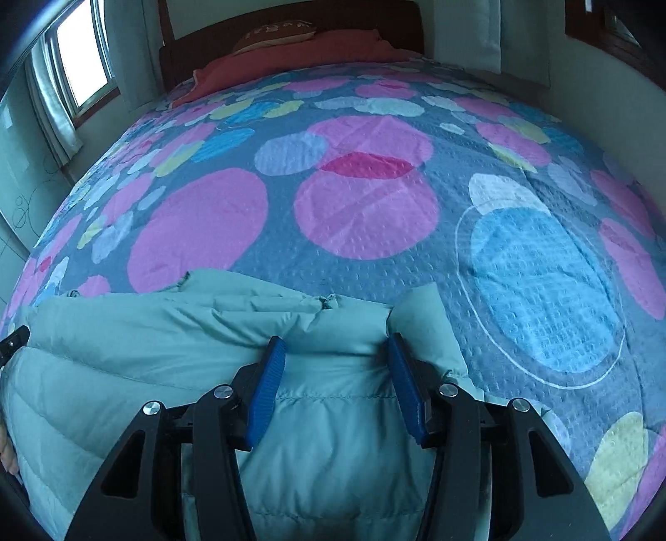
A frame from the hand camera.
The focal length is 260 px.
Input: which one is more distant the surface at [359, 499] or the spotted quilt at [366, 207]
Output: spotted quilt at [366, 207]
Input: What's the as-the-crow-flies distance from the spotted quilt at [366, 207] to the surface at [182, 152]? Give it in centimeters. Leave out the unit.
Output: 33.7
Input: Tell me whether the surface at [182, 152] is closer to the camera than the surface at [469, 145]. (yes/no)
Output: no
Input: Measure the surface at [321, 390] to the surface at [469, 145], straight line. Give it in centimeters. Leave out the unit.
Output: 29.4
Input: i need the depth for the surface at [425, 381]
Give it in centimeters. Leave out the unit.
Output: 7.9
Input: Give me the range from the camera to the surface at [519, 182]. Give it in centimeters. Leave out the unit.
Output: 19.9
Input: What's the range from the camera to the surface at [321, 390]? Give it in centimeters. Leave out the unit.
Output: 11.6
